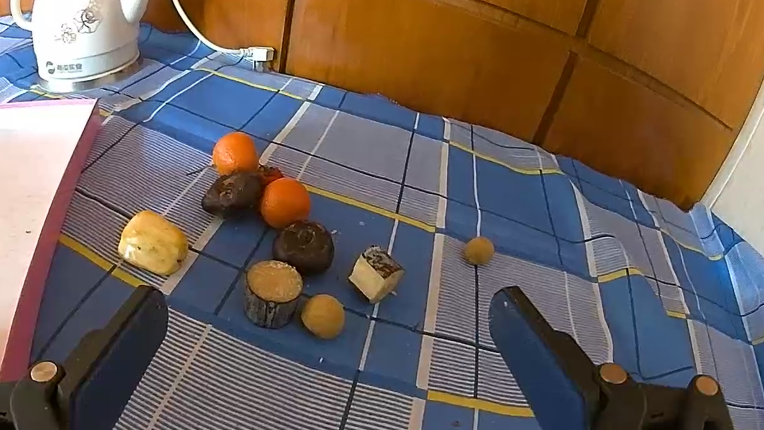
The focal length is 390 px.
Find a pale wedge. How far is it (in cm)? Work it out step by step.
Position in the image: (376, 273)
Endpoints: (358, 290), (391, 258)
Apparent size = sqrt((391 - 358)^2 + (290 - 258)^2) = 46 px
Physical size ≈ 3.0 cm
Depth = focal length * physical size / apparent size = 390 * 3.0 / 46 = 25.4 cm
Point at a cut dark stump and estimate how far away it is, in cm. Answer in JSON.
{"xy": [273, 293], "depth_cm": 22.0}
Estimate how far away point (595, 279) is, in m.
0.307
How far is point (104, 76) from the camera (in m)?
0.422
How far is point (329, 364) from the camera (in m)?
0.214
